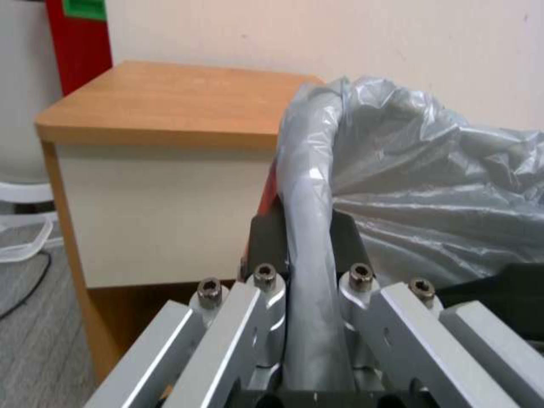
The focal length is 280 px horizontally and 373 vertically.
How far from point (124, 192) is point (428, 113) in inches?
11.62

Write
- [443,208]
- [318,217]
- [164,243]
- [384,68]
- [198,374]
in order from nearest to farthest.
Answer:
[198,374] → [318,217] → [443,208] → [164,243] → [384,68]

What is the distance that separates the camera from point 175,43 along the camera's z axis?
0.57 m

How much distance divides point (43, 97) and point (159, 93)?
0.64 metres

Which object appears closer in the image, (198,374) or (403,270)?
(198,374)

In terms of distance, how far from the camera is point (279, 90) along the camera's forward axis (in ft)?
1.52

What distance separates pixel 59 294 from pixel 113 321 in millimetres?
392

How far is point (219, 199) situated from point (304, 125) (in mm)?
230

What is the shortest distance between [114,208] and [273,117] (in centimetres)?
20.3

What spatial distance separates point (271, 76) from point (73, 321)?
0.62 metres

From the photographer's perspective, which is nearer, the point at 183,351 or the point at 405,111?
the point at 183,351

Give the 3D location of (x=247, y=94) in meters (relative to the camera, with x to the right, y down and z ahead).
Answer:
(-0.037, -0.124, 0.422)

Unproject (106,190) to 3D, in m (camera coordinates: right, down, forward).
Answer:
(-0.181, -0.011, 0.300)

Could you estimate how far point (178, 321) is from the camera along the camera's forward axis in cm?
8.0

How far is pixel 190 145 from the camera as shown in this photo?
28.6cm

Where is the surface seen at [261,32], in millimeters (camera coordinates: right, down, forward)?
(-23, -278, 597)

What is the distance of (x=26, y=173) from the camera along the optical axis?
828 millimetres

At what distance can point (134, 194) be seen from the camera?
0.31 metres

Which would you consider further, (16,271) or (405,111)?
(16,271)

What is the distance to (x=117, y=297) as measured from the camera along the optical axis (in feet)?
1.47

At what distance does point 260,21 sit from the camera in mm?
590

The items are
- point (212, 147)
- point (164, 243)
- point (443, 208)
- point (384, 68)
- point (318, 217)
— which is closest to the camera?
point (318, 217)

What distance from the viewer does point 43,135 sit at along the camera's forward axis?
0.857ft
